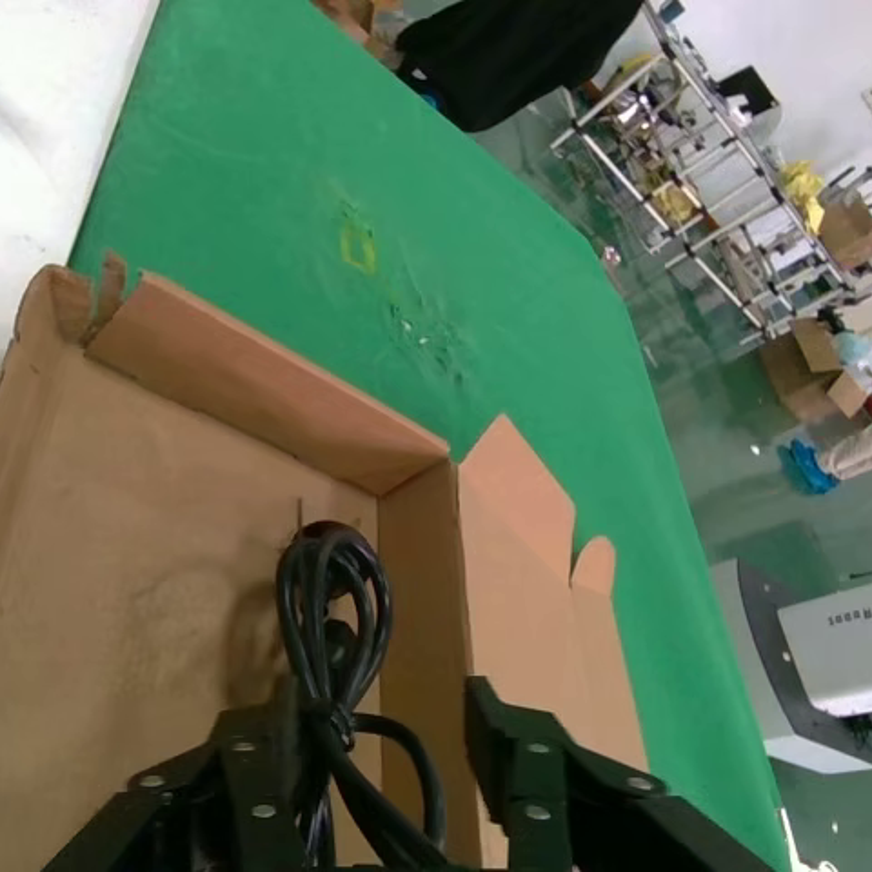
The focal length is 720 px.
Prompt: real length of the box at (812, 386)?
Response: 0.61 m

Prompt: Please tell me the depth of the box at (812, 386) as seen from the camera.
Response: 4.65 m

